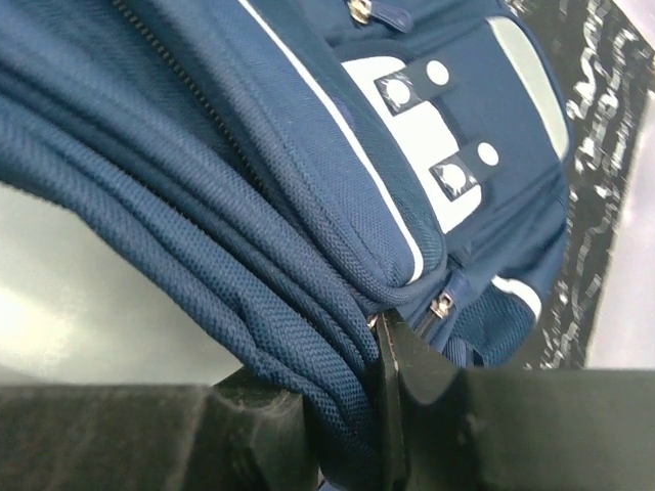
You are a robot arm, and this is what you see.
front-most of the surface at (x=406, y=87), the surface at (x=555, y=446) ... The surface at (x=555, y=446).
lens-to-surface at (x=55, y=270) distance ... 7.7 inches.
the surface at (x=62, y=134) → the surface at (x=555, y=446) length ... 3.2 inches.
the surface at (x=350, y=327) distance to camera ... 3.6 inches.
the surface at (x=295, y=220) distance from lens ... 3.6 inches.
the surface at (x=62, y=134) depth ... 3.0 inches.
